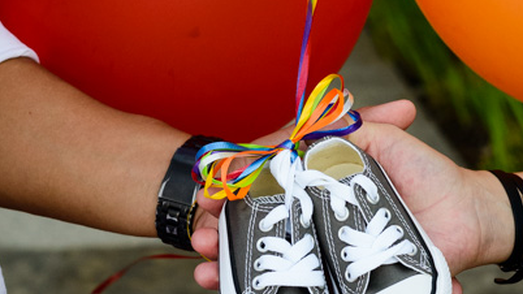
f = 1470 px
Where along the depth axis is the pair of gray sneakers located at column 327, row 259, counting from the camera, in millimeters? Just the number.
822
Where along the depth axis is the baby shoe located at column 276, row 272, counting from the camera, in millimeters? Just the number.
786
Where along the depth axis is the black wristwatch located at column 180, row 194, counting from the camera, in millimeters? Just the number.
836
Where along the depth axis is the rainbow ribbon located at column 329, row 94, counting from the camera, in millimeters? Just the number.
859
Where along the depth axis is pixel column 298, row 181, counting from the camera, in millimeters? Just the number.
825
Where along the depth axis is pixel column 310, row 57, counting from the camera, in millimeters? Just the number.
918
